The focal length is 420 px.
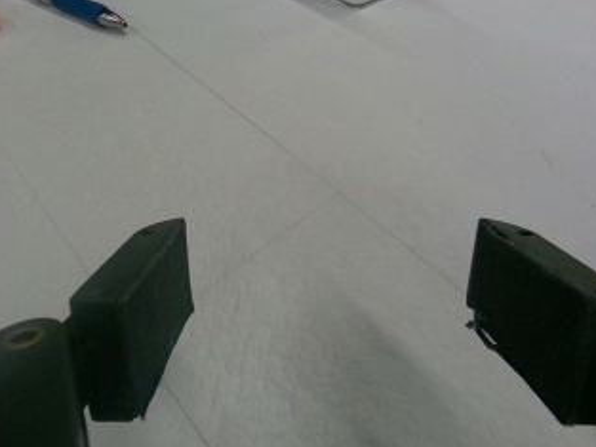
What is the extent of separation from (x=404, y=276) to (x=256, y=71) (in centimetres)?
13.4

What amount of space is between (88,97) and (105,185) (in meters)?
0.060

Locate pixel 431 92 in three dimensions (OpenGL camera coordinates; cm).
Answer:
(6.8, 6.7, -21.1)

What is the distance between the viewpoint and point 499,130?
19.6cm

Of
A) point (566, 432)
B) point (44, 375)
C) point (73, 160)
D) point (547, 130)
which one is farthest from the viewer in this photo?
point (547, 130)

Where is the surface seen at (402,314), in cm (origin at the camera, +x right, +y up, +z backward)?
(3.5, -3.0, -13.8)

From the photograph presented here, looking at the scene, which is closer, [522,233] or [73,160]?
[522,233]

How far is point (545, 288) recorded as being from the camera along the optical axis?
0.075 metres

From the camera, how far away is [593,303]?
66 millimetres

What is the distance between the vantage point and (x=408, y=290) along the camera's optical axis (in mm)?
144

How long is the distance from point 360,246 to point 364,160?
0.045 m

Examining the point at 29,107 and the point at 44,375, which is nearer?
the point at 44,375

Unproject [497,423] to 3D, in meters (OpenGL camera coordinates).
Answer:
(0.058, -0.058, -0.119)

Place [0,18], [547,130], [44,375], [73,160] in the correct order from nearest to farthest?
[44,375]
[73,160]
[547,130]
[0,18]

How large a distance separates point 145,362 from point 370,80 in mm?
185

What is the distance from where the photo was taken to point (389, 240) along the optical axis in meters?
0.156

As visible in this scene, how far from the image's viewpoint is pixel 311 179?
173 mm

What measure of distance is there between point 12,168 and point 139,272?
0.448ft

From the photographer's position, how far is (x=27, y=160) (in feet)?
0.564

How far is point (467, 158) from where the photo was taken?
0.184 m

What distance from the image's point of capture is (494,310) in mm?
89

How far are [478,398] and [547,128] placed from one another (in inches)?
5.52

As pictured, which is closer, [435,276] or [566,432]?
[566,432]
